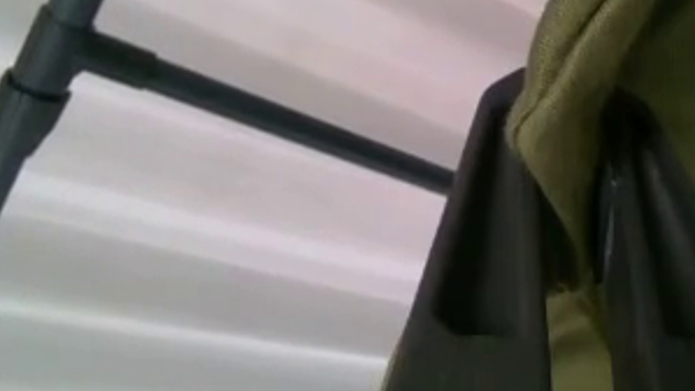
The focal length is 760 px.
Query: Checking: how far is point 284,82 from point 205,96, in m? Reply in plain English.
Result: I get 0.8 m.
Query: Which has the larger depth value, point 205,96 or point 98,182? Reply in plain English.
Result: The more distant is point 98,182.
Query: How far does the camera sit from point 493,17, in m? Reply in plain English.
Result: I'd estimate 1.3 m.
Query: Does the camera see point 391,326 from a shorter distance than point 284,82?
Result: no
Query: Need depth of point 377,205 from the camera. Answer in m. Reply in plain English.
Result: The camera is 1.4 m from point 377,205.
